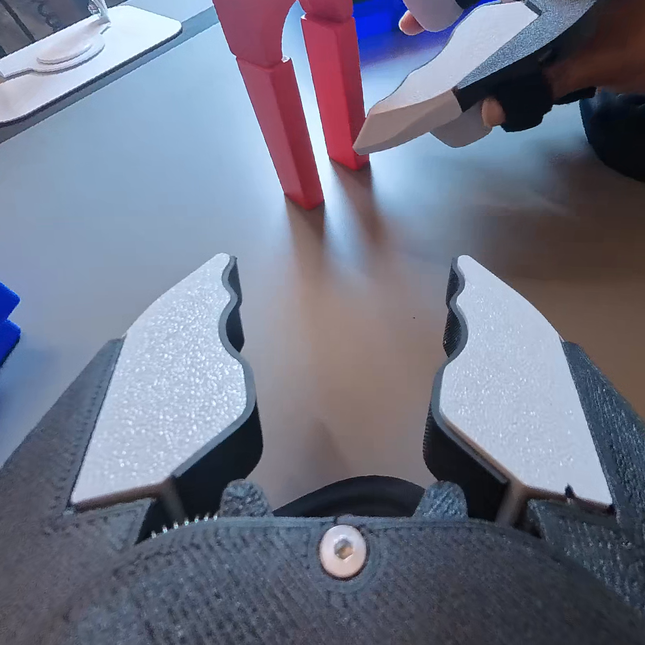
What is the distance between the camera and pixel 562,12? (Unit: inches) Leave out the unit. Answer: 5.2
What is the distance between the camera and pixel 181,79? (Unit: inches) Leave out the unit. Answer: 14.6
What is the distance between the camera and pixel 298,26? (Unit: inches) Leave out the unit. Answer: 15.4
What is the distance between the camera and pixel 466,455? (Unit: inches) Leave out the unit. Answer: 2.7
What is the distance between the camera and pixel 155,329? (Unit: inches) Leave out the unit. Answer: 3.7
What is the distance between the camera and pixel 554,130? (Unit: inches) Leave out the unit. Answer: 9.7
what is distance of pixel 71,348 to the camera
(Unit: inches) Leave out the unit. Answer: 9.1
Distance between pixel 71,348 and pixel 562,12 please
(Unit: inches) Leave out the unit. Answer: 11.1
